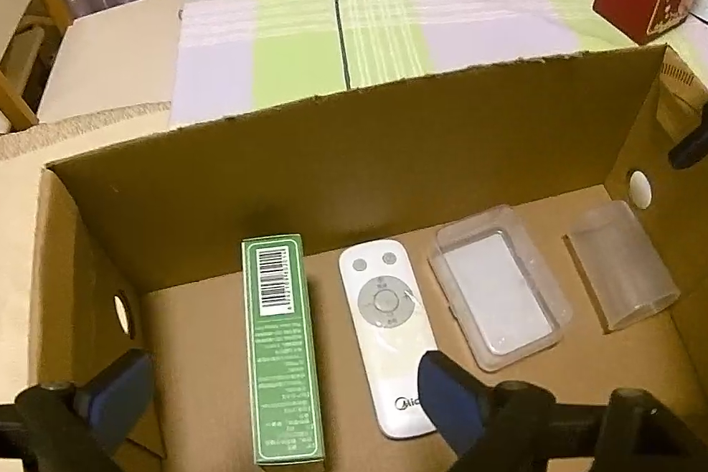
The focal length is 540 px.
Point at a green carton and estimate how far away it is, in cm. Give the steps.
Location: (286, 346)
Edge pixels: (248, 359), (315, 352)
Span in pixels = √((315 − 248)² + (359 − 352)²) = 67 px
Actual span ≈ 3.0 cm
Depth = focal length × actual span / span in pixels = 540 × 3.0 / 67 = 24.2 cm
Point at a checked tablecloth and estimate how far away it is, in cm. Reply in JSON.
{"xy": [369, 9], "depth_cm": 45.0}
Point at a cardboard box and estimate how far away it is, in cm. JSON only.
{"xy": [369, 110], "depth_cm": 23.2}
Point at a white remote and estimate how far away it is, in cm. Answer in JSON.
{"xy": [386, 332], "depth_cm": 27.8}
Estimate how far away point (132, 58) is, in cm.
95.9
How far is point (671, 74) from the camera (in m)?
0.226
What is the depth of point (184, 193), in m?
0.252
